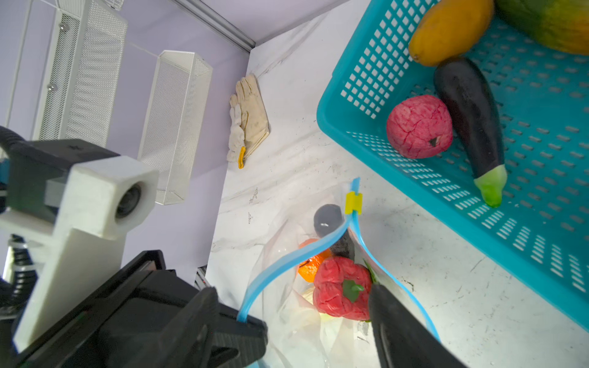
Is the teal basket @ x=532, y=234 positioned right of where the gripper is? (yes/no)
Answer:
yes
As seen in the frame, on which horizontal side of the fingertips is the eggplant @ x=463, y=88?
Answer:
right
Compared to the eggplant @ x=463, y=88, is the teal basket @ x=532, y=234 down or up on screen?
Answer:
down
